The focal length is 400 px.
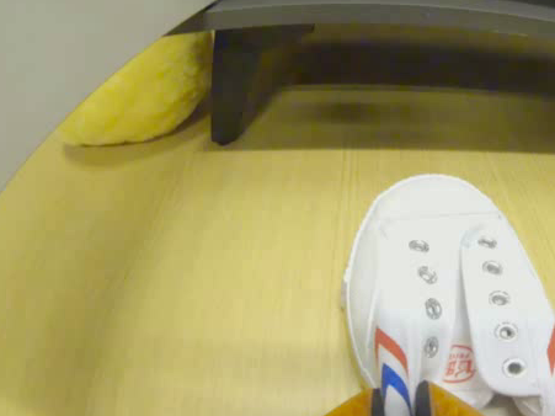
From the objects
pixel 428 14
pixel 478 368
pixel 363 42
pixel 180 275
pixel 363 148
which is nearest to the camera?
pixel 478 368

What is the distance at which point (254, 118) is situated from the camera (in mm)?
335

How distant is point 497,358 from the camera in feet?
0.401

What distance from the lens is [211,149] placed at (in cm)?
31.3

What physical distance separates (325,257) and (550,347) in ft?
0.431

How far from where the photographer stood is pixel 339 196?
0.253m

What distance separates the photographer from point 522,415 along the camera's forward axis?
0.119 metres

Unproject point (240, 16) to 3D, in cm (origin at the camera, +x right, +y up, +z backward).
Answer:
(-3.0, 12.8, -21.2)

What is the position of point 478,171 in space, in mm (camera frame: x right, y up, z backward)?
(139, 30, -249)

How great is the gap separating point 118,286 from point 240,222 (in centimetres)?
9.2

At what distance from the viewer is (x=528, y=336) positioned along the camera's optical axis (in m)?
0.125

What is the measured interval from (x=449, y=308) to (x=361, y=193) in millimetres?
121

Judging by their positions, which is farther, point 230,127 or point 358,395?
point 230,127

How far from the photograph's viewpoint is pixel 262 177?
279 mm

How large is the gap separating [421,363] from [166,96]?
27.7 centimetres

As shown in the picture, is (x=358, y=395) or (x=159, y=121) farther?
(x=159, y=121)

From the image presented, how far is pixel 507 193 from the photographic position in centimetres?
22.8

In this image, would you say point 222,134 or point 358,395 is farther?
point 222,134

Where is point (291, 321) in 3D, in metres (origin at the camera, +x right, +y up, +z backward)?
(0.005, -0.065, -0.193)

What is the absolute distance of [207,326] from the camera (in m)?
0.201

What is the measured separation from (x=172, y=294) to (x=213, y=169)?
0.116 m

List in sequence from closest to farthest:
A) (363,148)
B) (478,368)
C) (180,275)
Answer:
(478,368)
(180,275)
(363,148)

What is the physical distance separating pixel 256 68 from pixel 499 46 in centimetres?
32.9
